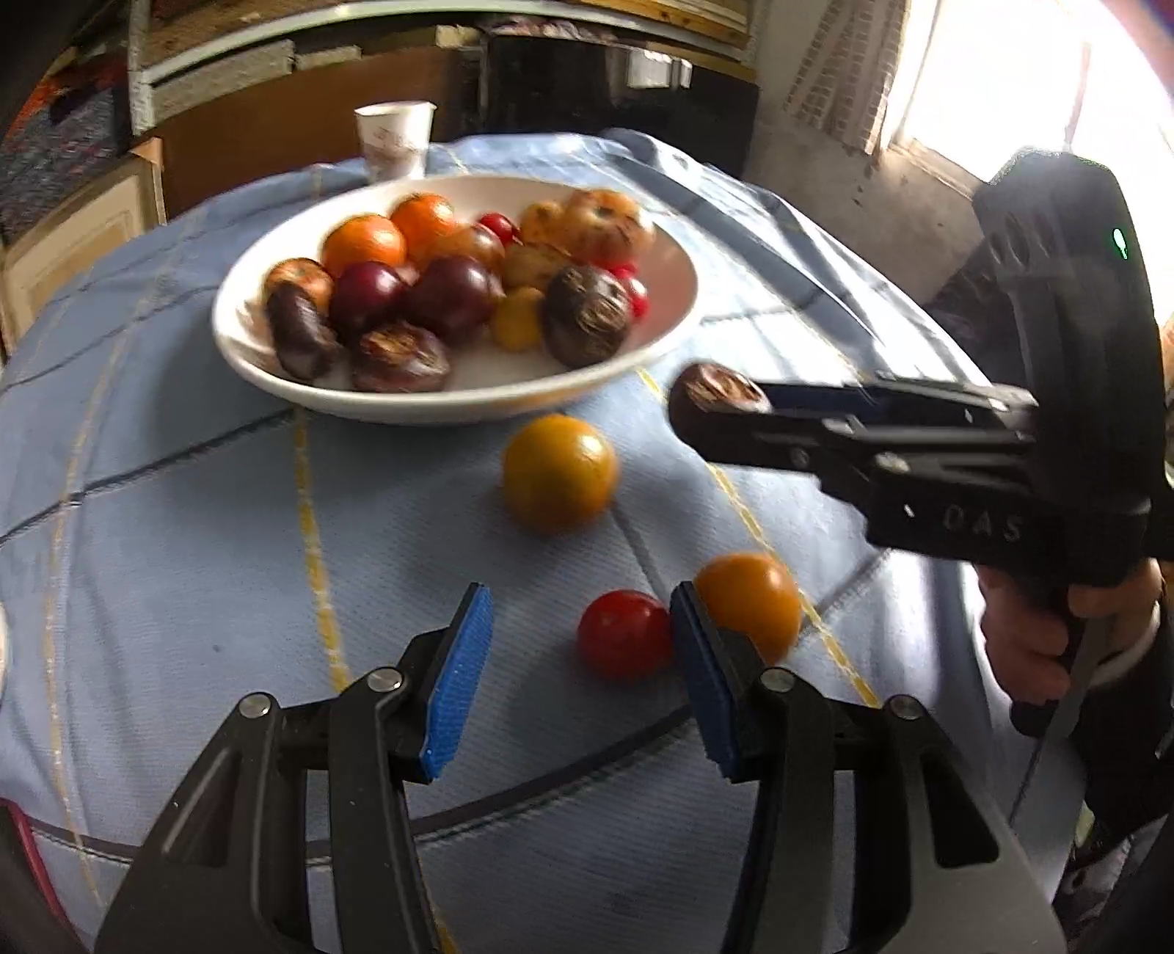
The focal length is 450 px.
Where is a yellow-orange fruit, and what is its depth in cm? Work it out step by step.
Location: (558, 472)
Opposite edges: (560, 414), (560, 532)
Span in the image = 532 − 414 = 118 px
Real span ≈ 3.7 cm
Distance from the camera = focal length × real span ÷ span in the image = 450 × 3.7 ÷ 118 = 14.1 cm
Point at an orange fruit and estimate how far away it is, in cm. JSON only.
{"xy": [753, 599], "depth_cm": 11.1}
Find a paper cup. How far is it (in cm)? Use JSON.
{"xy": [393, 140], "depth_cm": 29.6}
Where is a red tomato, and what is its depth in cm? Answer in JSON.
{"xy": [624, 635], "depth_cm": 11.3}
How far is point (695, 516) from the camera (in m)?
0.170
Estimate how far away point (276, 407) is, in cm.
16.7
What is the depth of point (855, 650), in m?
0.142
